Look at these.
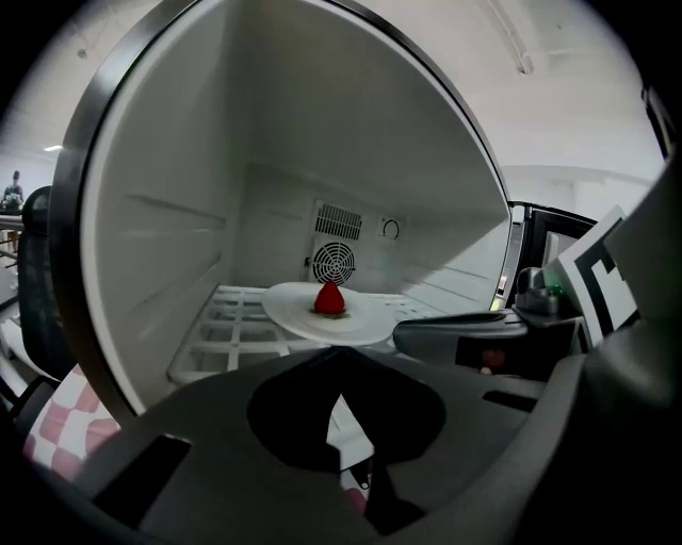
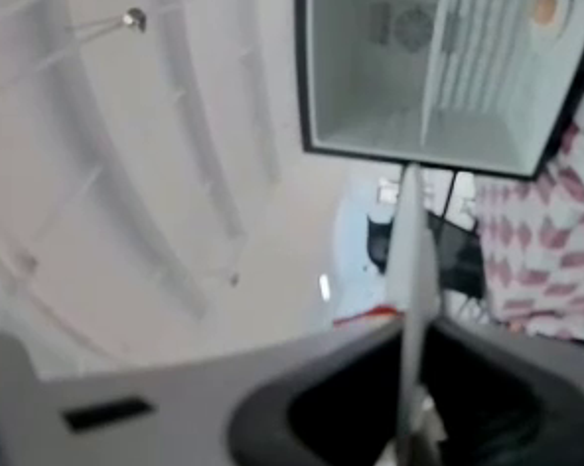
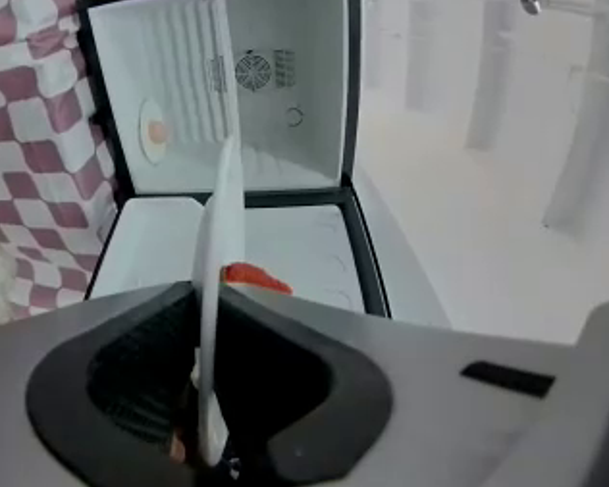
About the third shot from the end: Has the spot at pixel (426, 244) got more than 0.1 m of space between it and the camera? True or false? true
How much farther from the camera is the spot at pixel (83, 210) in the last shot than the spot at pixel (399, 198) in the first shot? 0.180 m
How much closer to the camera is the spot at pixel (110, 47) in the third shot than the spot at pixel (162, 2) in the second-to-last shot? 2.064 m
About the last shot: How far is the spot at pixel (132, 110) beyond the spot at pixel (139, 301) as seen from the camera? 0.360 m
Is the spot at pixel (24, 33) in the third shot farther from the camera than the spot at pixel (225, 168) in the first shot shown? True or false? true
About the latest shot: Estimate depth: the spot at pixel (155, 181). 0.552 m
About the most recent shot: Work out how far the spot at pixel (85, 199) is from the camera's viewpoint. 0.406 m
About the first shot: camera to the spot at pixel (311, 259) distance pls 0.253 m
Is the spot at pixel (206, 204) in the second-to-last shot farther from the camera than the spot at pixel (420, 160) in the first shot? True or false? true
